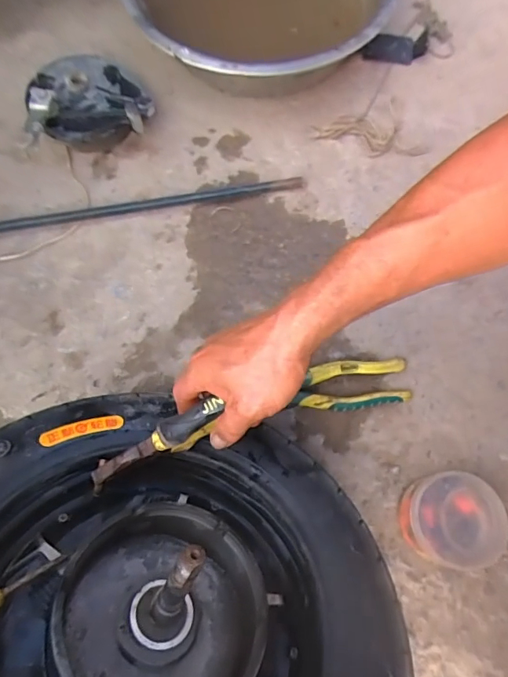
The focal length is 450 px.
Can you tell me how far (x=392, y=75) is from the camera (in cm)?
69.0

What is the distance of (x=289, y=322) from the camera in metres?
0.31

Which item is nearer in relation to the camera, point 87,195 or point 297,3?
point 87,195

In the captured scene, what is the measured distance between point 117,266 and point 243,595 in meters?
0.40

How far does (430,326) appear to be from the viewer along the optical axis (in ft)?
1.76

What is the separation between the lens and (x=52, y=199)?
0.61 meters

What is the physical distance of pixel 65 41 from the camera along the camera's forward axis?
0.71 meters

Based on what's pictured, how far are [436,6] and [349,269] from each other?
0.70 metres

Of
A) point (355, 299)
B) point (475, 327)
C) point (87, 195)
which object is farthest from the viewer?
point (87, 195)

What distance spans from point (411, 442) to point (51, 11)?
2.755 ft

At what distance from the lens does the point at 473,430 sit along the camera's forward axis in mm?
498

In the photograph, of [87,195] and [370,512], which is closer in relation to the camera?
[370,512]

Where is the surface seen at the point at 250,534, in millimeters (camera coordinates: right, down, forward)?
(-3, 178, 412)

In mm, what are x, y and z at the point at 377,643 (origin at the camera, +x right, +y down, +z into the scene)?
(85, 211, 313)

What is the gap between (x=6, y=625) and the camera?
29.3 cm

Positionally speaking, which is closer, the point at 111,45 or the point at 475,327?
the point at 475,327

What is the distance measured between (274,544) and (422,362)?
0.26 metres

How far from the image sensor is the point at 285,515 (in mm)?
383

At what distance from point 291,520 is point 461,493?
0.18 metres

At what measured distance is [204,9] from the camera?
2.795 ft

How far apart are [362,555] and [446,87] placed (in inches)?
27.02

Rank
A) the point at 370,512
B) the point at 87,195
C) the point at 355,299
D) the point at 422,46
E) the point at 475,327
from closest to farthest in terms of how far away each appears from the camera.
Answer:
1. the point at 355,299
2. the point at 370,512
3. the point at 475,327
4. the point at 87,195
5. the point at 422,46

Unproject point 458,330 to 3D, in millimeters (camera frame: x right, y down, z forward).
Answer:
(245, -9, 534)
